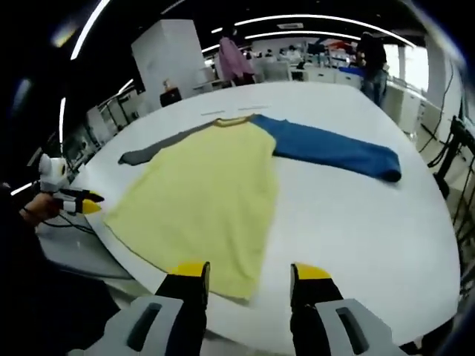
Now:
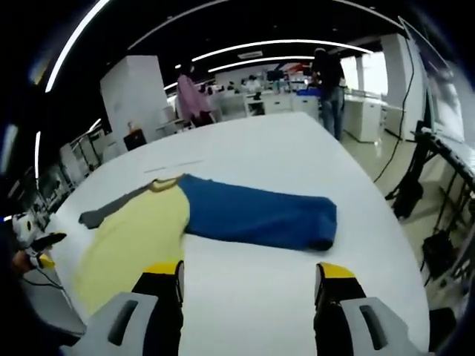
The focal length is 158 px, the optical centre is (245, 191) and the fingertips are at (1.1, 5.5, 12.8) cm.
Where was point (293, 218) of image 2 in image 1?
[367, 156]
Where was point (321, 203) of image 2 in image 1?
[386, 150]
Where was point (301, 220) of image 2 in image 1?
[373, 159]
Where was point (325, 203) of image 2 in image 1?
[389, 151]
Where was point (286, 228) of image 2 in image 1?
[362, 162]
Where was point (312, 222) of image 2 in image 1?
[382, 161]
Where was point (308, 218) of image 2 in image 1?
[378, 158]
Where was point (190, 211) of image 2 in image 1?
[273, 139]
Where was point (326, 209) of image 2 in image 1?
[390, 155]
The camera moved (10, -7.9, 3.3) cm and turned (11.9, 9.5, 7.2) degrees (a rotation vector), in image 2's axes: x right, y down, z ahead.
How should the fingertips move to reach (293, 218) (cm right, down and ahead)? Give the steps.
Same point in image 1: (367, 156)
Lens distortion: too large to triangulate
Depth ≈ 22.3 cm
Right of the camera ≈ 7.1 cm
Down from the camera ≈ 4.0 cm
From the fingertips = (right, down, depth) − fingertips = (7.1, 4.0, 22.3) − (1.1, 5.5, 12.8) = (6.0, -1.5, 9.5) cm
Would closing now pinch that exact spot? no
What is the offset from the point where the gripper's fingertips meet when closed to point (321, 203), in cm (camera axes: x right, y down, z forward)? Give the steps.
Same point in image 1: (386, 150)
Lens distortion: too large to triangulate
Depth ≈ 22.5 cm
Right of the camera ≈ 11.8 cm
Down from the camera ≈ 1.9 cm
From the fingertips = (right, down, depth) − fingertips = (11.8, 1.9, 22.5) − (1.1, 5.5, 12.8) = (10.7, -3.6, 9.7) cm
Would closing now pinch that exact spot? no
